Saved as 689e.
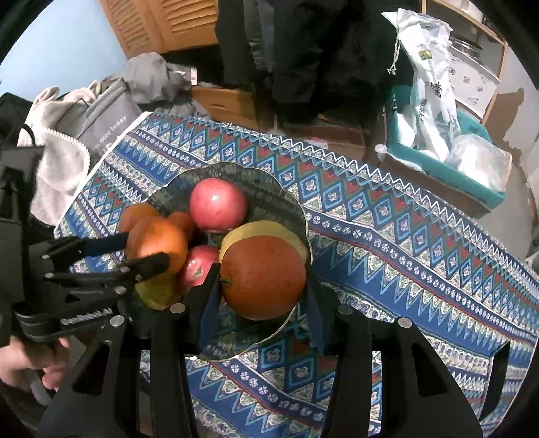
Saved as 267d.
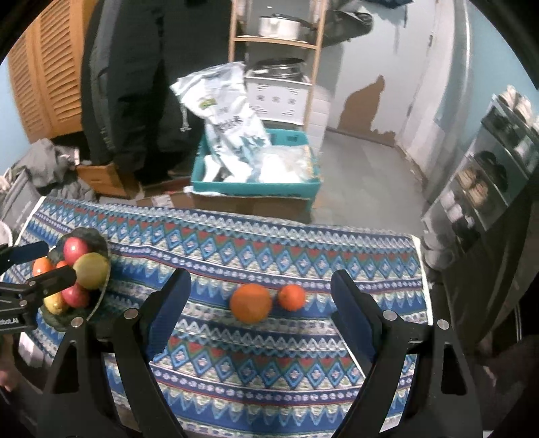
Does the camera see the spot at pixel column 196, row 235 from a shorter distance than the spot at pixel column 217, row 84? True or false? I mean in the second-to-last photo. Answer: True.
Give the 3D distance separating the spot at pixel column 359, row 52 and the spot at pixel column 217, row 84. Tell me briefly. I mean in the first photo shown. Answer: Somewhere around 635 mm.
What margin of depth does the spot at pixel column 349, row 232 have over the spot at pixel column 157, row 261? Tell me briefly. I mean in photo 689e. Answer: Just about 82 mm.
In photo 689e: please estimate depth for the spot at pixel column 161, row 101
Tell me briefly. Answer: Somewhere near 664 mm.
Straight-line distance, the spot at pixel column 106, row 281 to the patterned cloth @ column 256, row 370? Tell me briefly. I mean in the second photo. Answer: Around 289 mm.
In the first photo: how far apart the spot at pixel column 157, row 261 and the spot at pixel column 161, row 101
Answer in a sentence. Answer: I'd say 780 mm.
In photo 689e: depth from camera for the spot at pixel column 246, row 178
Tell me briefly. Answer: 265 mm or so.
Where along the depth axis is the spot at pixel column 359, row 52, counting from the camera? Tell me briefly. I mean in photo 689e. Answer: Maybe 332 mm.
